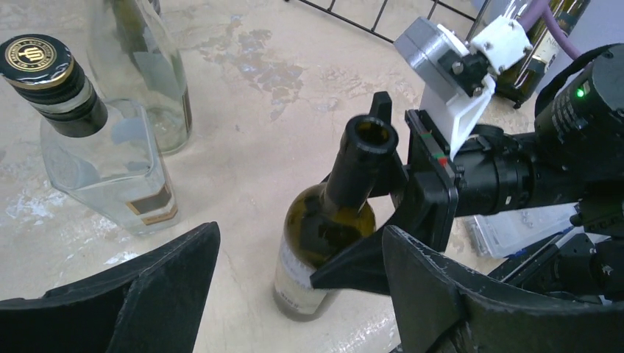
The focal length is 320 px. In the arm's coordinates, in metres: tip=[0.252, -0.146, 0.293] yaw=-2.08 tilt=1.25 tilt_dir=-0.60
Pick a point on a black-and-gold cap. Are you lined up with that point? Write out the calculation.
Black-and-gold cap: pixel (42, 71)
Going straight down, the gripper lands at: (249, 280)
Gap right in the picture ≈ -0.121 m
Gap up in the picture ≈ 0.063 m
Picture right, in the arm's axes = (cos(yaw), sin(yaw)) = (cos(-2.08), sin(-2.08)) = (-0.487, -0.873)
Picture up, in the arm's axes = (-sin(yaw), cos(yaw)) = (0.873, -0.487)
Move = gap right × picture right + gap up × picture up = -0.121 × (-0.487, -0.873) + 0.063 × (0.873, -0.487) = (0.114, 0.075) m
Goal = tip + move = (0.252, -0.146) + (0.114, 0.075) = (0.366, -0.071) m
Length of the move = √(0.114² + 0.075²) = 0.136 m
Lined up (within 0.02 m)? 0.136 ≥ 0.02, so no
